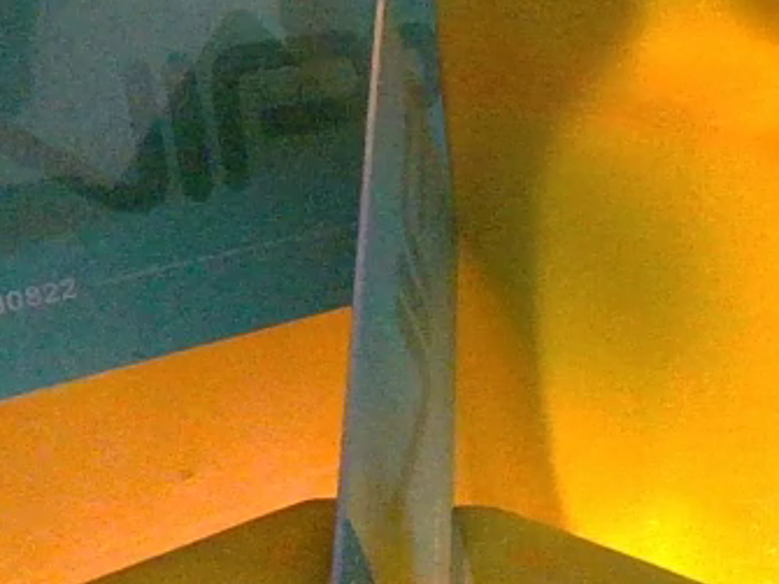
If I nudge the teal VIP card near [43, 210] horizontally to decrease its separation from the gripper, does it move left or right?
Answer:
Right.
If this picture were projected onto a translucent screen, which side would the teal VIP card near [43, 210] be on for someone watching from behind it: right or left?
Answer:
Right.
